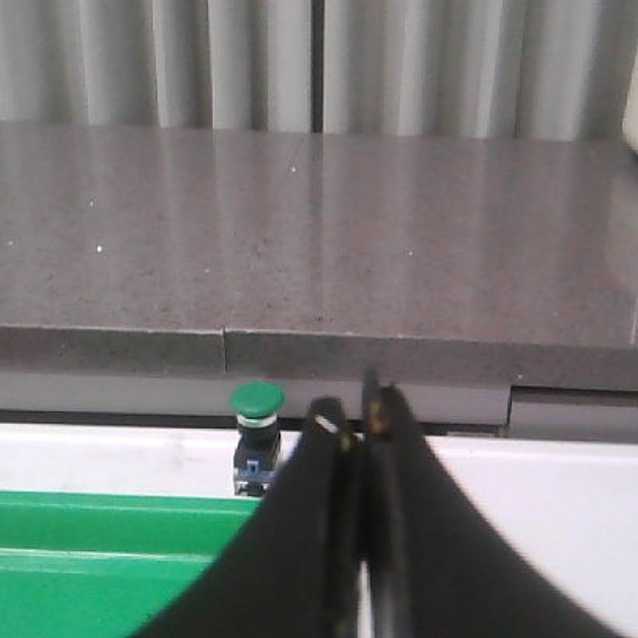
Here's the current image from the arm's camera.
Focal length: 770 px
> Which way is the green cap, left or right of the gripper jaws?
Left
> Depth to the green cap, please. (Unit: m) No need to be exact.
Around 0.54m
